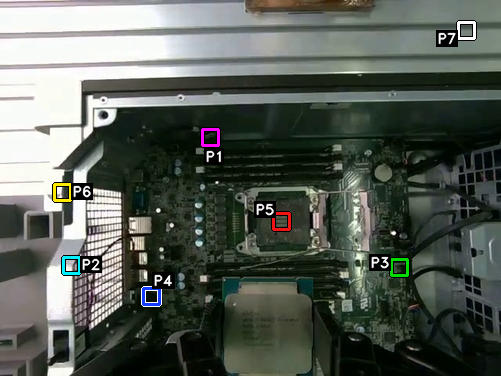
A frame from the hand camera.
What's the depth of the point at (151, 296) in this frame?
0.337 m

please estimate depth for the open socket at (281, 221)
0.343 m

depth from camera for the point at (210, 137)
0.337 m

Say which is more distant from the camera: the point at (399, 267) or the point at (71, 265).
the point at (399, 267)

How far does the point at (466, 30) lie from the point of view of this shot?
0.375 m

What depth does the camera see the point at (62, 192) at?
0.210 m

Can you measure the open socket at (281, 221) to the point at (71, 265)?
0.211 m

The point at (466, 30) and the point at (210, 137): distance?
0.340 m

